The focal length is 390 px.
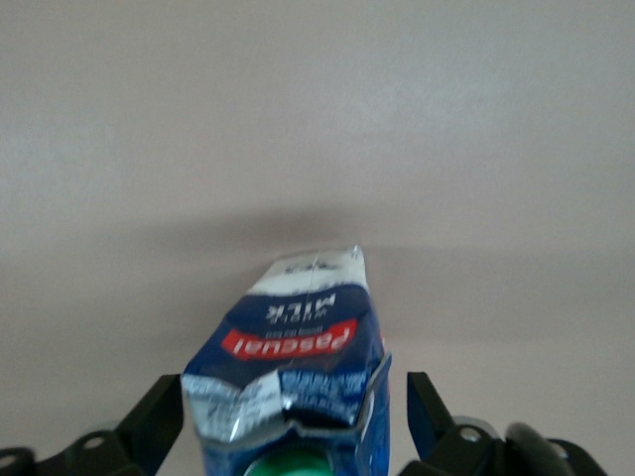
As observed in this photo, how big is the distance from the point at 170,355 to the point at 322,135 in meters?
0.24

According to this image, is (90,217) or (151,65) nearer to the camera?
(151,65)

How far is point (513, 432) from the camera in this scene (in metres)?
0.11

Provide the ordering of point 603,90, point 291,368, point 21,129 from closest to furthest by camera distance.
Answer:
point 291,368 < point 603,90 < point 21,129

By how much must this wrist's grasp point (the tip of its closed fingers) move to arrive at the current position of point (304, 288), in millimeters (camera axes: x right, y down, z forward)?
(2, -33, 52)

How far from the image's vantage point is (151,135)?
1.009 ft

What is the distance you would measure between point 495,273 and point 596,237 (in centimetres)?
8.4

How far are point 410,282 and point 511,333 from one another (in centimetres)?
9.9

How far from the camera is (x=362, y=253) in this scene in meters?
0.32

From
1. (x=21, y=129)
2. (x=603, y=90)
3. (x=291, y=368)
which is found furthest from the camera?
(x=21, y=129)

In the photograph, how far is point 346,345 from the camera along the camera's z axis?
0.471 feet

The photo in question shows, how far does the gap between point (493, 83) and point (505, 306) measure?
0.590 feet

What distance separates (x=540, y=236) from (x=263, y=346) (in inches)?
10.26

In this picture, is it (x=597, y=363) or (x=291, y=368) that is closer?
(x=291, y=368)

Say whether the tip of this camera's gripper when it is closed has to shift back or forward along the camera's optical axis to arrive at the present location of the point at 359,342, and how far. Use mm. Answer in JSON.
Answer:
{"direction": "back", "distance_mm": 19}

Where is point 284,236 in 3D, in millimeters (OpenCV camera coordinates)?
(-29, -3, 319)

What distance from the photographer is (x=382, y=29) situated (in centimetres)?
28.4

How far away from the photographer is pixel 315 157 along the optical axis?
0.30 m

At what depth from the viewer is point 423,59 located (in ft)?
0.94

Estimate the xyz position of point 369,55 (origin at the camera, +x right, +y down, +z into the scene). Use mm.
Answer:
(38, -139, 288)

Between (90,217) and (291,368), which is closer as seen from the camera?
(291,368)

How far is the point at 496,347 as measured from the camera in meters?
0.33

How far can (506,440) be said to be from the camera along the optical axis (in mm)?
110

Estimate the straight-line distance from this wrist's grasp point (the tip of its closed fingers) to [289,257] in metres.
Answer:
0.16

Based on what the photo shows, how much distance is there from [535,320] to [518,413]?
0.291 feet

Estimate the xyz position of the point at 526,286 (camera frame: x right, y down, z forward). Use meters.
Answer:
(0.172, 0.039, 0.318)

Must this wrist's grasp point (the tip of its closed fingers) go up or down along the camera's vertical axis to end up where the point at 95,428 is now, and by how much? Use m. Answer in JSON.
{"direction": "down", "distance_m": 0.122}
